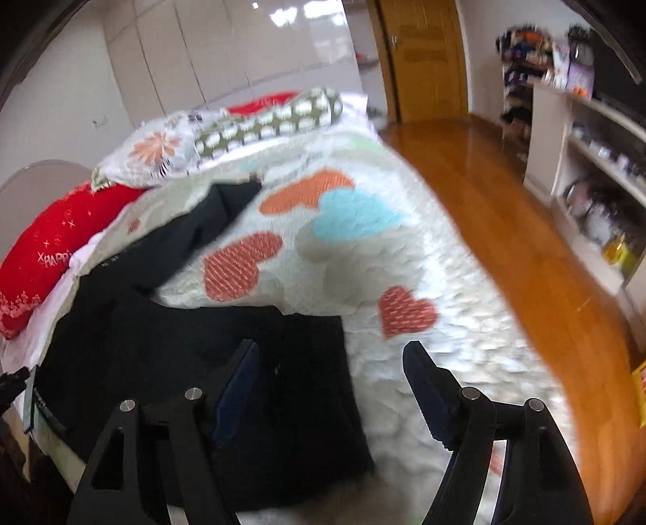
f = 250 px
From this vantage point, how far off is the dotted bolster at (271,121)? 20.7 inches.
Quick one: the pants at (182,343) or the wood floor at (517,226), which is farther out from the camera? The wood floor.
Which of the two, the spot at pixel (401,241) or the spot at pixel (528,246), is further from the camera? The spot at pixel (528,246).
i need the depth for the spot at pixel (451,364) 5.5 inches.
How far away from the viewer does the spot at pixel (406,438) sit? 4.4 inches.
Report the depth value at the spot at pixel (265,193). 12.7 inches.
checking depth order, the spot at pixel (311,379) or the spot at pixel (173,286) nearer the camera? The spot at pixel (311,379).
